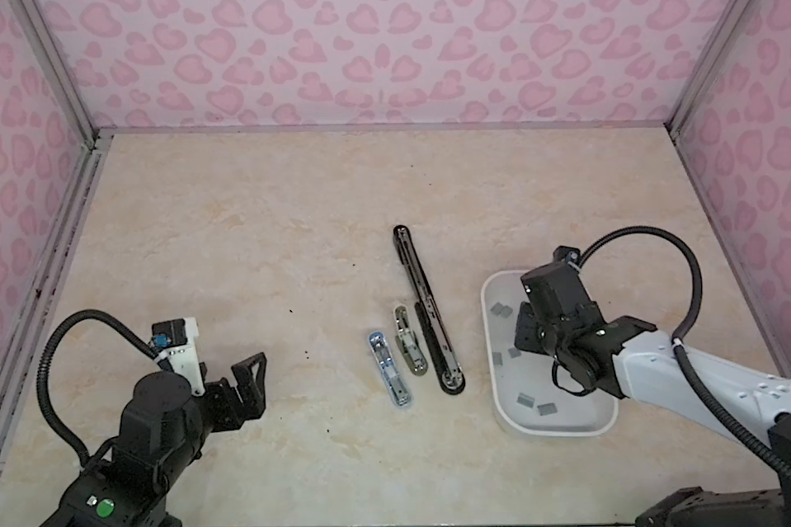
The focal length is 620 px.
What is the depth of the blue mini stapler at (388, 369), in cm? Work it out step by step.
Actual size ≈ 11.7 cm
Opposite edges: (372, 330), (404, 408)
Size in the image = √((404 − 372)² + (408 − 330)²) = 84 px
Distance from the camera = focal length × actual size / size in the image = 620 × 11.7 / 84 = 86.4 cm
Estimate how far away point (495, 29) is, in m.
1.10
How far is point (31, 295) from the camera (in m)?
1.06
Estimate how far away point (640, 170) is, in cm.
118.4
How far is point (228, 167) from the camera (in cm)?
118.4
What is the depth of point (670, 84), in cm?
119.2
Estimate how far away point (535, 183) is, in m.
1.15
